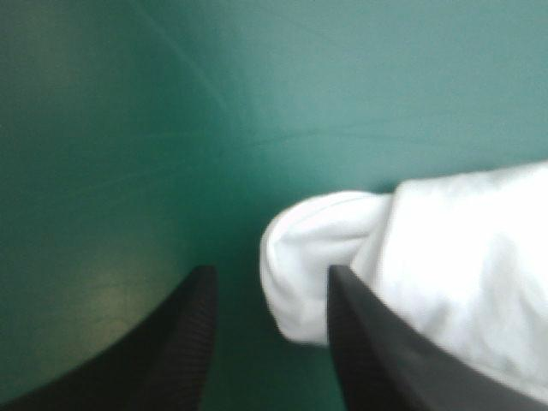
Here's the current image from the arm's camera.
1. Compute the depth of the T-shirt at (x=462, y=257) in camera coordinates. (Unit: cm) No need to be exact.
14cm.
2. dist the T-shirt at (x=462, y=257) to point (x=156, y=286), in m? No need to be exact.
0.11m.
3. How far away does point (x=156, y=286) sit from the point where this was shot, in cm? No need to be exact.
16cm.
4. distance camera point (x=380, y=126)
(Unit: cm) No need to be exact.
16cm.
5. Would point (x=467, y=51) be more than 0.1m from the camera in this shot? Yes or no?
Yes.
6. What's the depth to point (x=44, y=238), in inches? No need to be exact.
6in.
